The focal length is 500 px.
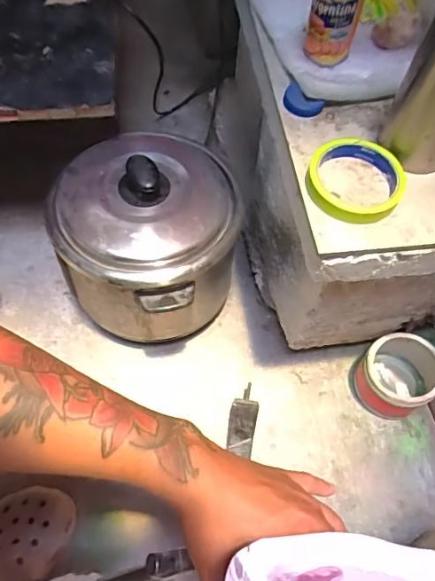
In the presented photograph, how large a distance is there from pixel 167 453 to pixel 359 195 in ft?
1.070

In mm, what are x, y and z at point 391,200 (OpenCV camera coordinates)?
(167, -86, 486)

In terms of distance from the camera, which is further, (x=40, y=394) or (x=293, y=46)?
(x=293, y=46)

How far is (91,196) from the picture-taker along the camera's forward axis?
63.3cm

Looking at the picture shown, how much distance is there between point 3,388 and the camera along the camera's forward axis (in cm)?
27.4

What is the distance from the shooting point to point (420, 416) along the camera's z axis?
2.384ft

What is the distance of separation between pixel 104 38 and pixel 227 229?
31.0cm

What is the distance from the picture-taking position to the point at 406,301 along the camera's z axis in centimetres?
64.0

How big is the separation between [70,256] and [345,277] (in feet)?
1.093

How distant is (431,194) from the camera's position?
0.505 metres

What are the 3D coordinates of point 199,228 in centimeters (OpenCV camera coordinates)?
(-2.2, -7.6, 62.1)

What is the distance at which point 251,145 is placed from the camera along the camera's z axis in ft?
3.226

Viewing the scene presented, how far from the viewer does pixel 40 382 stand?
0.948 feet

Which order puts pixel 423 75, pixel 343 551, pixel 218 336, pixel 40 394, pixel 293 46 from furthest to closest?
1. pixel 218 336
2. pixel 293 46
3. pixel 423 75
4. pixel 40 394
5. pixel 343 551

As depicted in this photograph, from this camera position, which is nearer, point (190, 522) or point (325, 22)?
point (190, 522)

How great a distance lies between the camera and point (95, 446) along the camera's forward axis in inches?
11.50

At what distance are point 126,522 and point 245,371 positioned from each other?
0.270 metres

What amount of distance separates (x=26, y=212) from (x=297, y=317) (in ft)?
1.754

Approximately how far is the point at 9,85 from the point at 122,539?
1.911ft

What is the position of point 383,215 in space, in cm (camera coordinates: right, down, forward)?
(16.0, -7.1, 48.5)

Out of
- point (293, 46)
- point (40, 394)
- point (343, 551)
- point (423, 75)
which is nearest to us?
point (343, 551)

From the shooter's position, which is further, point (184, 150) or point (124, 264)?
point (184, 150)

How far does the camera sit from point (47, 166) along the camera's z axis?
1062 mm
